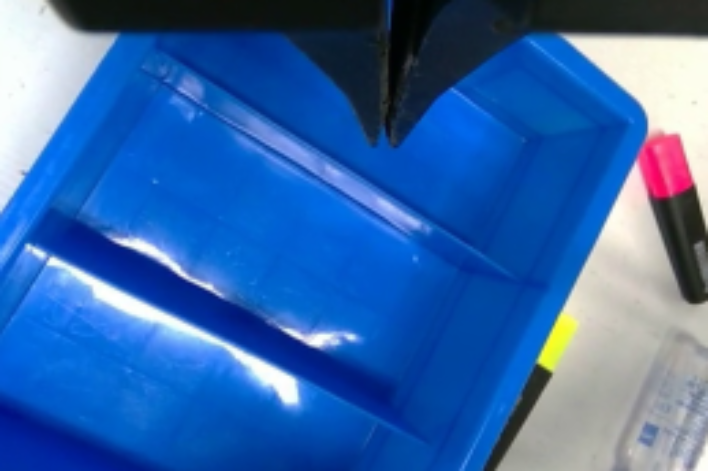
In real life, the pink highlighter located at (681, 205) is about 10.8 cm long.
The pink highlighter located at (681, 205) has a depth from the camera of 35.1 cm.
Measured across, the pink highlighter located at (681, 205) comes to 2.5 cm.
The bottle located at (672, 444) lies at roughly 33.9 cm from the camera.
